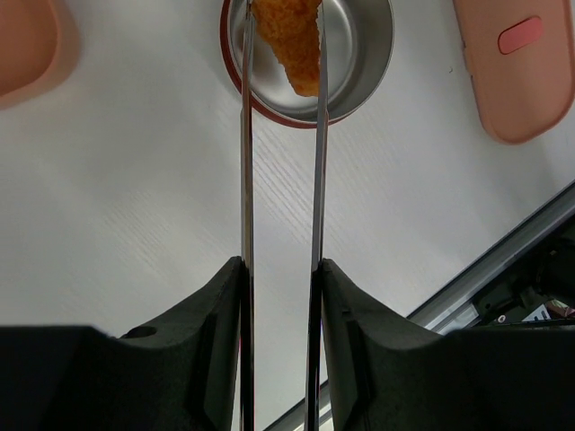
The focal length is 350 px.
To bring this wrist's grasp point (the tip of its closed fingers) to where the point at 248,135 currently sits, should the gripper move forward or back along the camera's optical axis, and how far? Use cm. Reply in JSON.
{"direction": "forward", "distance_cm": 12.6}

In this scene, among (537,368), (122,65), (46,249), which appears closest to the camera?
(537,368)

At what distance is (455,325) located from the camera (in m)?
0.394

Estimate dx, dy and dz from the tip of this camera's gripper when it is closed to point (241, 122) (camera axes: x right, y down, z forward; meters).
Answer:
(-0.035, -0.093, 0.120)

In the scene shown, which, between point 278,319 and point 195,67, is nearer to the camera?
point 195,67

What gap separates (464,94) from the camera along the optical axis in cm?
31.5

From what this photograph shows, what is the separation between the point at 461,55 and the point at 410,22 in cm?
5.7

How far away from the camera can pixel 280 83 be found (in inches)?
10.59

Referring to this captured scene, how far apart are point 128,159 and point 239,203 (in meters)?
0.092

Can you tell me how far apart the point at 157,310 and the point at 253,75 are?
0.212 meters

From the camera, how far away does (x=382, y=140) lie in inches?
12.17

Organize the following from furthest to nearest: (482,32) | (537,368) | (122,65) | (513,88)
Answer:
(513,88) → (482,32) → (122,65) → (537,368)

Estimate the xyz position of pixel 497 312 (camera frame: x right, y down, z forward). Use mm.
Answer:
(235, 105, 392)

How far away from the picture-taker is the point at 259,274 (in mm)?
319

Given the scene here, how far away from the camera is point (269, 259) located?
0.318m

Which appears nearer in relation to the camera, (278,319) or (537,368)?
(537,368)

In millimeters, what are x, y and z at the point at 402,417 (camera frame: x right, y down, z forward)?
(18, 32, 55)

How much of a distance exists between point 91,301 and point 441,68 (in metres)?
0.359

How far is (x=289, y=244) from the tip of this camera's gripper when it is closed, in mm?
169

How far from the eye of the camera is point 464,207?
0.352 meters

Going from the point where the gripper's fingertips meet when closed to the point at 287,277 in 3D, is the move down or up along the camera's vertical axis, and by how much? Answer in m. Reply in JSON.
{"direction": "down", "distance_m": 0.036}

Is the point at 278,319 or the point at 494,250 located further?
the point at 494,250

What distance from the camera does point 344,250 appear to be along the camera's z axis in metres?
0.333

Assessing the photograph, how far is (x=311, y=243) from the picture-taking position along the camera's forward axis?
0.322 meters

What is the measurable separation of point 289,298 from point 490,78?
272 mm

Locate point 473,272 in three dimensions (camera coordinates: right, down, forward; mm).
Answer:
(202, 59, 380)

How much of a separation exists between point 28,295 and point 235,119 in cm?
21.7
